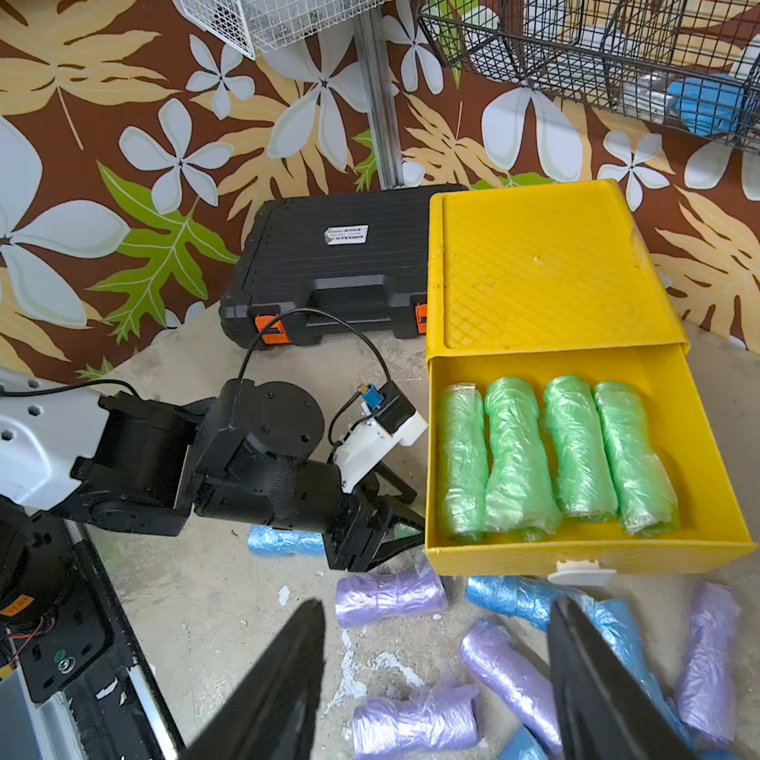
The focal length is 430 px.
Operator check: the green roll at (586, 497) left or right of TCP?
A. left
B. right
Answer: B
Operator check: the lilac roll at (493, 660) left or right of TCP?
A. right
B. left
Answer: A
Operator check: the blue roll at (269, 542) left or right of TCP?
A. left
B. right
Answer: A
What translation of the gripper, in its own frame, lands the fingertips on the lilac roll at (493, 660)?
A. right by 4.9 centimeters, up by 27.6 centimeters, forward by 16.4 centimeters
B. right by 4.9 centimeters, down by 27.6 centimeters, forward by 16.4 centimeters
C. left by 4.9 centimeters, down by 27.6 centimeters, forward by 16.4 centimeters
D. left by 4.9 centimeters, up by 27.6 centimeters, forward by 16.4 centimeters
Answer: B
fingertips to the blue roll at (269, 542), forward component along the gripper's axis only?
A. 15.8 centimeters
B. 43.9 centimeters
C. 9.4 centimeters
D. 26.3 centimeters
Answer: D
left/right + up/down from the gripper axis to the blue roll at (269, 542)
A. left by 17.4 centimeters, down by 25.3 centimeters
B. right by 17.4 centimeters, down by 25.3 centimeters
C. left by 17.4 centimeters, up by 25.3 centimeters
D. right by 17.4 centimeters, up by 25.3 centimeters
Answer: A
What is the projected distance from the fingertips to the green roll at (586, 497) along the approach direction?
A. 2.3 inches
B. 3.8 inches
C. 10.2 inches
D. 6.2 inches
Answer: D
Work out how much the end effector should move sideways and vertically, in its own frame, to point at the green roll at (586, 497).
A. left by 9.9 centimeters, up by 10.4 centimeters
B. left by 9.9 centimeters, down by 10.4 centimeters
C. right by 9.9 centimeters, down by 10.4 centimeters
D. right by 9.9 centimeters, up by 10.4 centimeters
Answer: C
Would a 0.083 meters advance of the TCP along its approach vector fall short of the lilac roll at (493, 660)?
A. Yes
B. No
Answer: A
